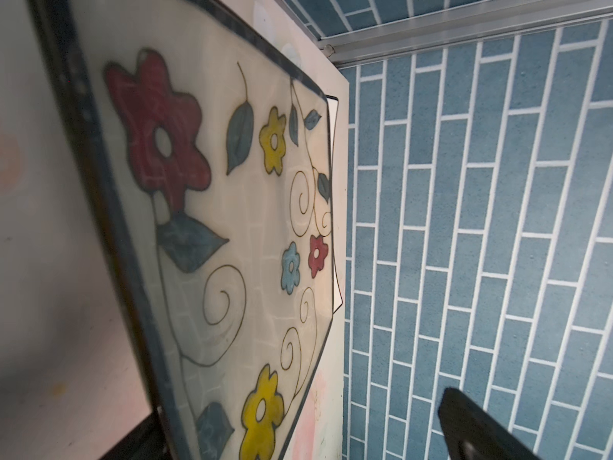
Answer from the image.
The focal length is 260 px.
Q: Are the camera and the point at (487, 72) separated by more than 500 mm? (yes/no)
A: No
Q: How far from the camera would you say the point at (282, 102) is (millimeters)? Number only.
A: 183
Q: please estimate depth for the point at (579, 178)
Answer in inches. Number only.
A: 12.8
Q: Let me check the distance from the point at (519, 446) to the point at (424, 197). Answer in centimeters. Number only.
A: 37.8
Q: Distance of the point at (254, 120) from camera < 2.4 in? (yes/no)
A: No
